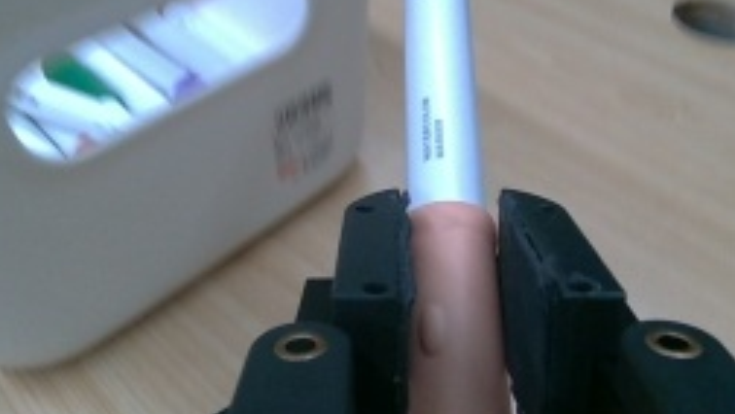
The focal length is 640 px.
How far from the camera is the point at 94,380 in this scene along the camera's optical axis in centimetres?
21.1

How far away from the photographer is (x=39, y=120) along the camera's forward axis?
0.920 ft

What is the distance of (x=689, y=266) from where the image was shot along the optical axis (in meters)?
0.237

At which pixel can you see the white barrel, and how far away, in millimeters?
[441, 68], 131 millimeters

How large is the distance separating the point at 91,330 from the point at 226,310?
45 millimetres

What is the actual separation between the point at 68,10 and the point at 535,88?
228mm

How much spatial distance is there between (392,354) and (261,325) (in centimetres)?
15.4

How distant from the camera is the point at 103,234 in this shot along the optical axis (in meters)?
0.178

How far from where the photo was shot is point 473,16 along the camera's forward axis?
349 millimetres

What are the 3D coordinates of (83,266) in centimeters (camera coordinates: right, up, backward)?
(-7.9, -1.7, -18.1)

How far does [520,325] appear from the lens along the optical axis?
0.281 ft

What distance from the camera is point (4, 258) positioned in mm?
163

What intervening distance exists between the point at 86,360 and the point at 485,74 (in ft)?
0.713

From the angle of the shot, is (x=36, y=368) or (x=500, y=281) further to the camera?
(x=36, y=368)

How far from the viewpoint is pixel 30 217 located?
15.9 centimetres

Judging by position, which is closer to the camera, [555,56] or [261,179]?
[261,179]

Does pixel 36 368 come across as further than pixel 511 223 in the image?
Yes

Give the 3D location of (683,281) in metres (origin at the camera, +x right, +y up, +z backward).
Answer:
(0.120, -0.028, -0.233)
